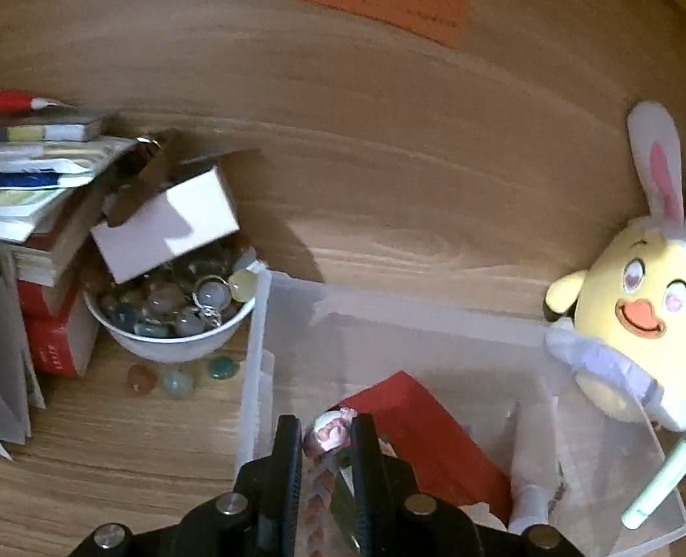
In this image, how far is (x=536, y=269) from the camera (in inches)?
13.76

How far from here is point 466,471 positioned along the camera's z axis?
0.623 ft

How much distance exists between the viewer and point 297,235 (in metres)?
0.288

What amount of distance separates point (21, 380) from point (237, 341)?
0.139 metres

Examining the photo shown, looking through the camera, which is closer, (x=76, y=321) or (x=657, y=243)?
(x=76, y=321)

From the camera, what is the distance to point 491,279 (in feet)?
1.143

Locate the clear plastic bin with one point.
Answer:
[459, 323]

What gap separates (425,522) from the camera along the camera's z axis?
0.220 ft

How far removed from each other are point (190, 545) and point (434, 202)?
0.272 meters

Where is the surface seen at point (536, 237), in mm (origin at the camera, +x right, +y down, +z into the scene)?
(171, -40, 325)

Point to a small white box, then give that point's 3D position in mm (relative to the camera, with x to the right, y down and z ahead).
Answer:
[164, 229], at (-87, -26, 184)

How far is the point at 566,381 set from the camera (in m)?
0.285

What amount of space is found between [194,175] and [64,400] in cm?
15.3

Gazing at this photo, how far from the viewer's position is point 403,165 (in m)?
0.269

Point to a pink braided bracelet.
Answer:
[314,511]

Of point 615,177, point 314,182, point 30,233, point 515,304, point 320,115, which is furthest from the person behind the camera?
point 515,304

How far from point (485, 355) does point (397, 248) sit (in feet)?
0.353

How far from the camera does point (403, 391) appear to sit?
22.5 centimetres

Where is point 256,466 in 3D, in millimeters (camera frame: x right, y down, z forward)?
(-21, 46, 88)

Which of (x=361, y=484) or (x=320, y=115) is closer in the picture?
(x=361, y=484)
